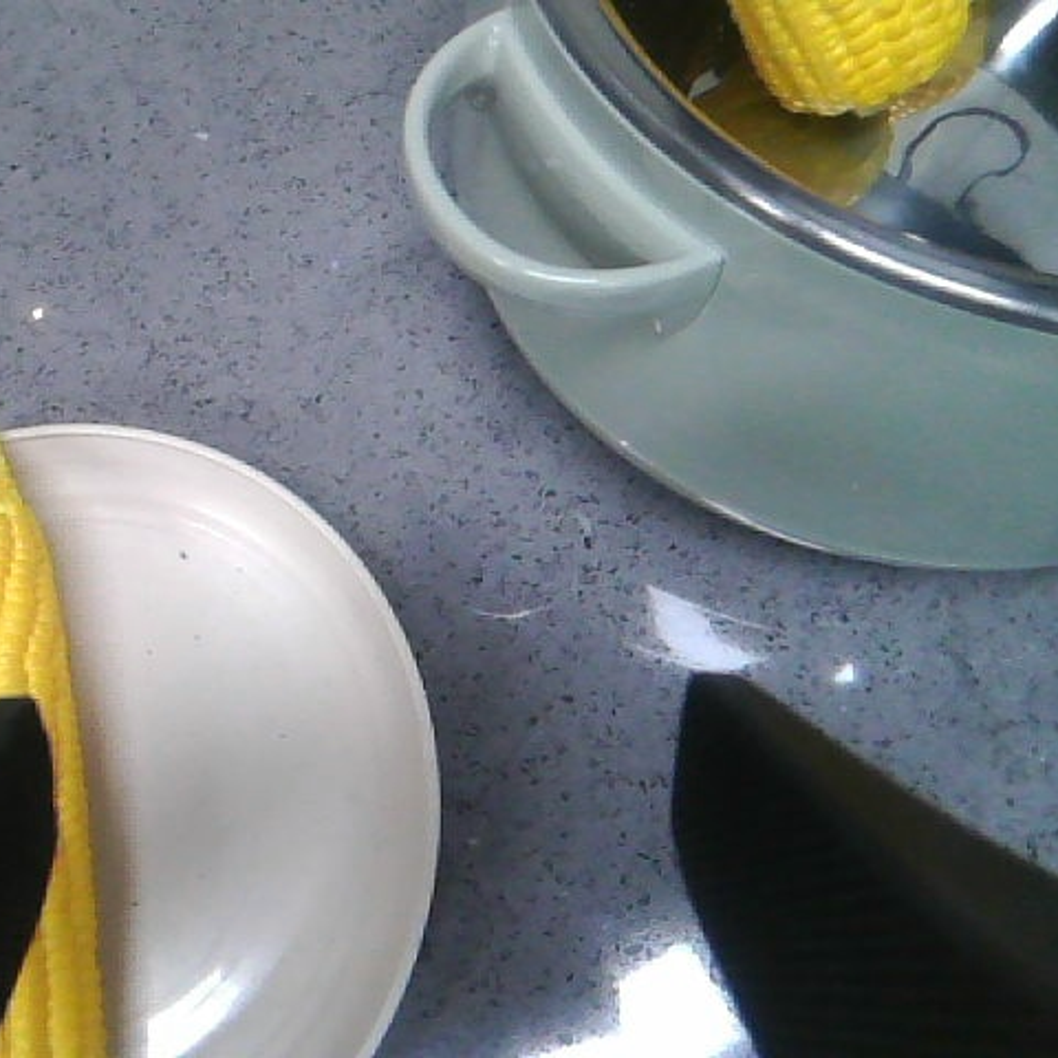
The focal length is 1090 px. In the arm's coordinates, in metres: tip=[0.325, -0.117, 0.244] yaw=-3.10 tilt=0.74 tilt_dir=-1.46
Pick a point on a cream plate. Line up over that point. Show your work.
Cream plate: pixel (258, 728)
Where the gripper would land: (390, 830)
Error right in the image: about -0.035 m
Error up in the image: about 0.026 m
Image right, in the arm's axes = (cos(yaw), sin(yaw)) = (cos(-3.10), sin(-3.10)) = (-0.999, -0.042)
Image up, in the arm's axes = (-sin(yaw), cos(yaw)) = (0.042, -0.999)
Move = error right * image right + error up * image up = -0.035 * (-0.999, -0.042) + 0.026 * (0.042, -0.999) = (0.036, -0.025) m
Target = tip + move = (0.325, -0.117) + (0.036, -0.025) = (0.361, -0.142) m
Length of the move = sqrt(0.036^2 + (-0.025)^2) = 0.044 m
Lined up before the move (within 0.02 m)? 0.044 >= 0.02, so no
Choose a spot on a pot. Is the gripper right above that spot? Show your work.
Pot: pixel (845, 362)
Where the gripper would land: (390, 830)
Error right in the image: about 0.087 m
Error up in the image: about 0.081 m
Image right, in the arm's axes = (cos(yaw), sin(yaw)) = (cos(-3.10), sin(-3.10)) = (-0.999, -0.042)
Image up, in the arm's axes = (-sin(yaw), cos(yaw)) = (0.042, -0.999)
Move = error right * image right + error up * image up = 0.087 * (-0.999, -0.042) + 0.081 * (0.042, -0.999) = (-0.084, -0.085) m
Target = tip + move = (0.325, -0.117) + (-0.084, -0.085) = (0.241, -0.202) m
Length of the move = sqrt((-0.084)^2 + (-0.085)^2) = 0.120 m
Lined up (within 0.02 m)? 0.120 >= 0.02, so no
